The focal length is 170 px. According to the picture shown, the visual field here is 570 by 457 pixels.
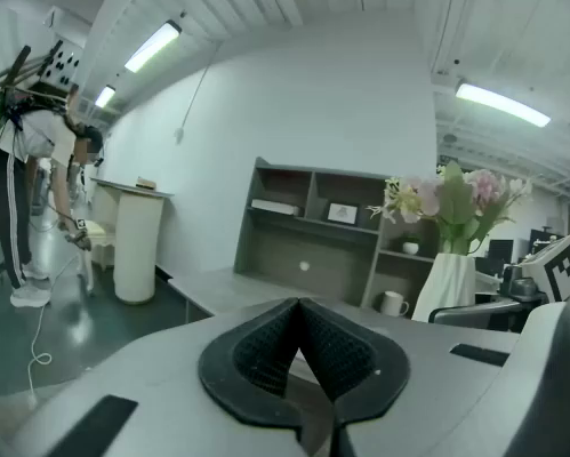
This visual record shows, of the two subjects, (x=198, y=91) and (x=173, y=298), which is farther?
(x=198, y=91)

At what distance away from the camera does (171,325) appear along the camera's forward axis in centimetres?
88.6

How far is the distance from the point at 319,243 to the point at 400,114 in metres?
0.806

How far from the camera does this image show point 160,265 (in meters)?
1.394

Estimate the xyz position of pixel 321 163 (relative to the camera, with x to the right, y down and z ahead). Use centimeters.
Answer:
(19.1, -33.7, 85.0)

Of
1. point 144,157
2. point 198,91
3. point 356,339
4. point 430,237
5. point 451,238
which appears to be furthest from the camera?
point 144,157

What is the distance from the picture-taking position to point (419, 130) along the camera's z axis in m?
0.650

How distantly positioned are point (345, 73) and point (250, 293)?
1318 mm

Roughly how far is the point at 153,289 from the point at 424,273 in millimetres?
1683

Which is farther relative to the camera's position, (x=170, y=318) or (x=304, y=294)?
(x=170, y=318)

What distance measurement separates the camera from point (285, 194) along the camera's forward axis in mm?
899

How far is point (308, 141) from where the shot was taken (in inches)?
34.55

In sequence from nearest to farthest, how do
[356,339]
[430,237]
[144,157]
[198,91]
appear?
[356,339], [430,237], [198,91], [144,157]

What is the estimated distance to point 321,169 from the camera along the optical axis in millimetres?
703

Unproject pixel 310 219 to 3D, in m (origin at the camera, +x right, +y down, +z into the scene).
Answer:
(0.106, -0.036, 0.721)

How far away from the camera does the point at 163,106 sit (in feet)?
5.229

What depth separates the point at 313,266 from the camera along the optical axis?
0.834 metres

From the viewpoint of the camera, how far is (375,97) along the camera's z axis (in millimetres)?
731

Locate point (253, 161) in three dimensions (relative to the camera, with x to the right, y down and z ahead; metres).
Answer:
(-0.201, -0.414, 1.015)

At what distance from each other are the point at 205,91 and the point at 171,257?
154.8 cm

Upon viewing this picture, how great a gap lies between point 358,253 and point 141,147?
2.670 meters

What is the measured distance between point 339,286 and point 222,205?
2.816 ft

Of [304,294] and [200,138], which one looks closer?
[304,294]
